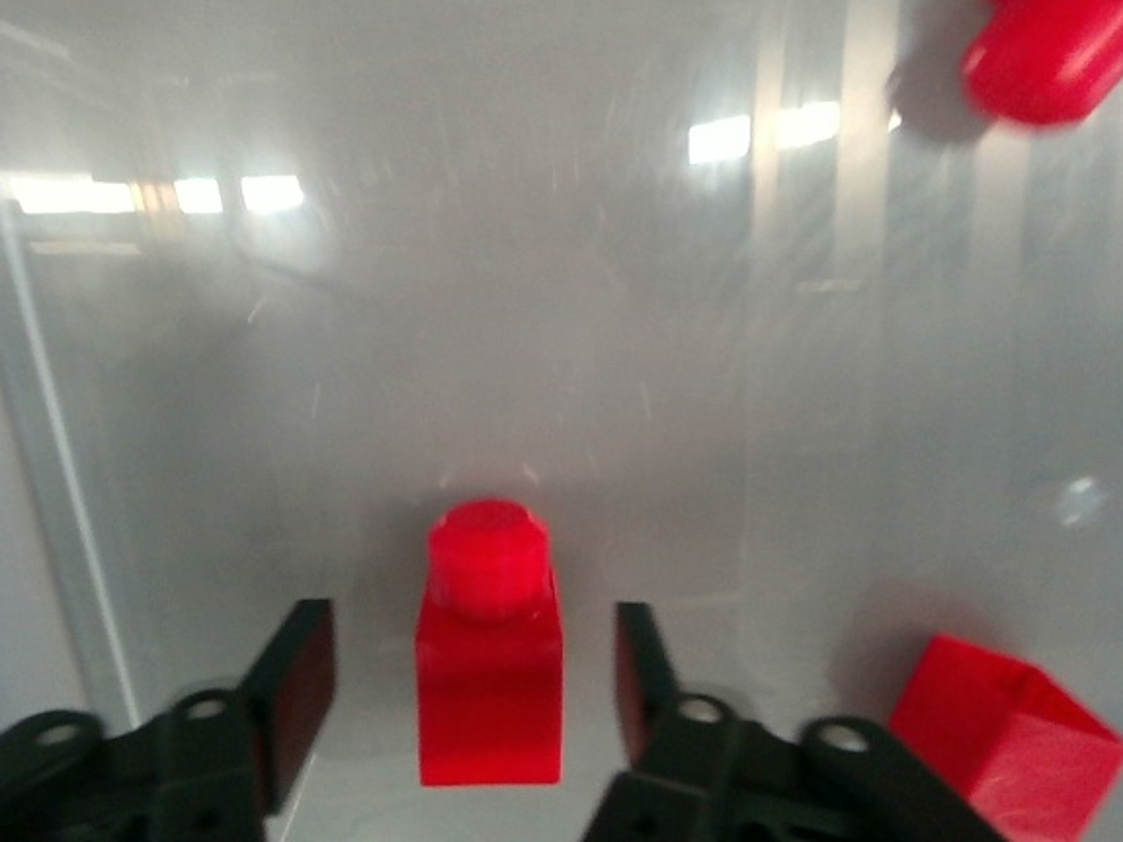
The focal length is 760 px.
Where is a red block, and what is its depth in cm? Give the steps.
Location: (489, 643)
Opposite edges: (489, 499), (489, 784)
Apparent span = 784 - 499 = 285 px
Real span ≈ 6.0 cm
Distance from the camera = focal length × real span / apparent span = 760 × 6.0 / 285 = 16.0 cm
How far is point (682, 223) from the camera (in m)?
0.167
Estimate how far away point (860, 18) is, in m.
0.157
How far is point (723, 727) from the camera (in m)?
0.110
